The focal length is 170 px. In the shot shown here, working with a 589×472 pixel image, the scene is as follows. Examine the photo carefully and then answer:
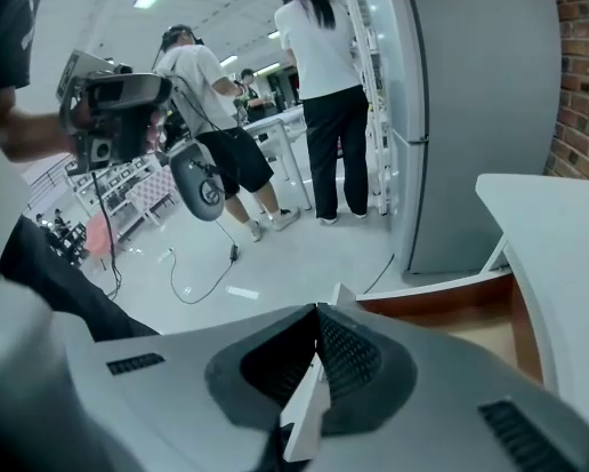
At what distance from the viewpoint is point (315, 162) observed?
99.2 centimetres

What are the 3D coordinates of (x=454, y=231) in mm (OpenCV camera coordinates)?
(606, -3, 496)

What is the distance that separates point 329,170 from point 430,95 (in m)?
0.755

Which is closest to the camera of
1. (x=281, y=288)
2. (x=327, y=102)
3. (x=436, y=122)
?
(x=436, y=122)

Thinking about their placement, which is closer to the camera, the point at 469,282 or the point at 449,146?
the point at 469,282

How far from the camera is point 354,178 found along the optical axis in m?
1.000

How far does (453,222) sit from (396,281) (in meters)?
0.425

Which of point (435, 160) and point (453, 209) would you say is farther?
point (453, 209)

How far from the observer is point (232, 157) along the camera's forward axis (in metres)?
0.944

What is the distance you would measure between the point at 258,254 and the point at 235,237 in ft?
1.218

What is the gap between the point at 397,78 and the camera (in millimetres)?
300

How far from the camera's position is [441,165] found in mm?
366

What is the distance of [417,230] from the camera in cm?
56.0

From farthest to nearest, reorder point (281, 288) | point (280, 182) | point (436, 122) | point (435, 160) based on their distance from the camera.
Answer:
point (280, 182) > point (281, 288) > point (435, 160) > point (436, 122)

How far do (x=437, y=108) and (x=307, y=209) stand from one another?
1.218 meters

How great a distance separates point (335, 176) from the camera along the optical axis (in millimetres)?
1044

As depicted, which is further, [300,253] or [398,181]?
[300,253]

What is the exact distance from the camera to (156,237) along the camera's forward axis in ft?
7.412

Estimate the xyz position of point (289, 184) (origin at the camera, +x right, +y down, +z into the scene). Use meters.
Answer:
(-0.066, -0.582, 1.915)

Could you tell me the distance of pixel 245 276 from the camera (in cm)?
118.7

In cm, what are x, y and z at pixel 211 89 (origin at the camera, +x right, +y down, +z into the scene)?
(-46.7, -75.3, 70.0)

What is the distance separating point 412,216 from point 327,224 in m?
0.757

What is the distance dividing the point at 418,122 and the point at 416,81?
0.342 feet
